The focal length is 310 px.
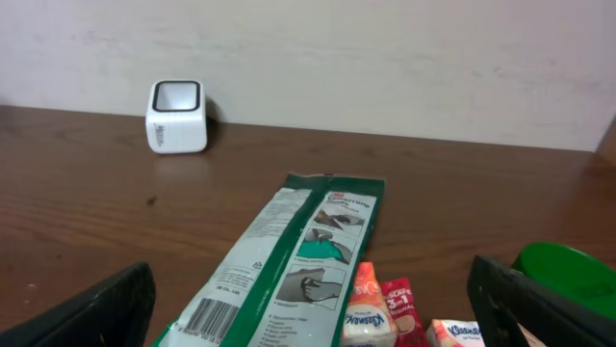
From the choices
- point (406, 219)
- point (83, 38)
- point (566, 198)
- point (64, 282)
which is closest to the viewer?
point (64, 282)

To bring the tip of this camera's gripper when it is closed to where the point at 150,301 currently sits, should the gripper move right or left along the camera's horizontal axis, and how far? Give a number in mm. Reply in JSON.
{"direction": "left", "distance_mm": 47}

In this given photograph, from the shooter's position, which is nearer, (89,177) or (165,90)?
(89,177)

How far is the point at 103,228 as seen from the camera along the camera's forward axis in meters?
0.346

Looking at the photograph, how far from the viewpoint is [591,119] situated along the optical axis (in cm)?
58.3

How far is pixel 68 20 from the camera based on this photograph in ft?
1.783

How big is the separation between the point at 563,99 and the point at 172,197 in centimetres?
68.7

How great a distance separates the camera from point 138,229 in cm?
35.0

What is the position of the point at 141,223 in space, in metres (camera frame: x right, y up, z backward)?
(-0.190, -0.059, -0.360)

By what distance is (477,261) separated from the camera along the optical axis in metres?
0.091

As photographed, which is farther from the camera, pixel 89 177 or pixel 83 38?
pixel 83 38

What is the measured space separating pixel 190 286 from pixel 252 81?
1.320 feet

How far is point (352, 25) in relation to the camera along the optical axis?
52.7 cm

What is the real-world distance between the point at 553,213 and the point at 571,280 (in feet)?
0.877

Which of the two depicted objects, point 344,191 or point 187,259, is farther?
point 344,191

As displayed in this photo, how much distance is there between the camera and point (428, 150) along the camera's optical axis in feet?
1.898

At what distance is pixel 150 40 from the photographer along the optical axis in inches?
21.73

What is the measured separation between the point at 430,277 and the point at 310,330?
6.18 inches

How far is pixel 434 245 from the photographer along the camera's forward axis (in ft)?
1.181

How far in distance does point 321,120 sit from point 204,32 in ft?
0.866

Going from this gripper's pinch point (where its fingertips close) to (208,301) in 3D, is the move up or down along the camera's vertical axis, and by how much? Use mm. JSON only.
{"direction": "down", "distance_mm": 73}

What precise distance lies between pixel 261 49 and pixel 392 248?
404 millimetres

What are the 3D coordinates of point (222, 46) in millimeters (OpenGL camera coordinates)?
(-146, 223, -554)

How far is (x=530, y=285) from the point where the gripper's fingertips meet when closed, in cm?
5.8

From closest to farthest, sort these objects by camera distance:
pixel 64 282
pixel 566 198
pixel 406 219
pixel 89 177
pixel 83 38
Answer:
1. pixel 64 282
2. pixel 406 219
3. pixel 89 177
4. pixel 566 198
5. pixel 83 38

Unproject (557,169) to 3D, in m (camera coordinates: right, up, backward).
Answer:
(0.448, 0.005, -0.548)

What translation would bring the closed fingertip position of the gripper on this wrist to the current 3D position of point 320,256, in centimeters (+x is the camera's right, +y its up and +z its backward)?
(1.4, -4.2, -19.0)
